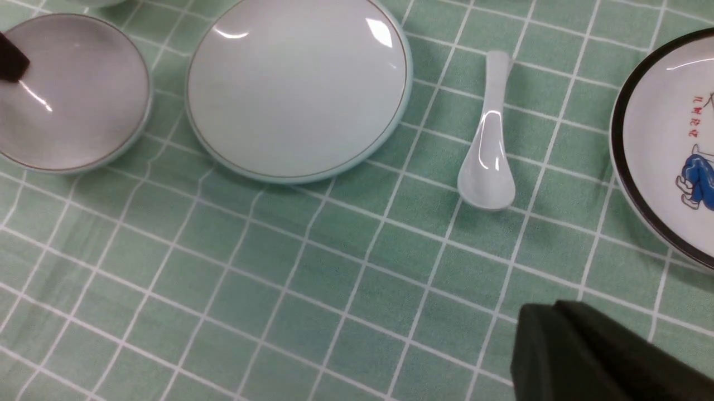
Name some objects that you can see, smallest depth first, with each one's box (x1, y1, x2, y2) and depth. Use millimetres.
- white plate: [610, 29, 714, 268]; 364 mm
- white spoon: [457, 51, 515, 210]; 364 mm
- white plate: [187, 0, 412, 183]; 407 mm
- white plate: [0, 14, 152, 174]; 422 mm

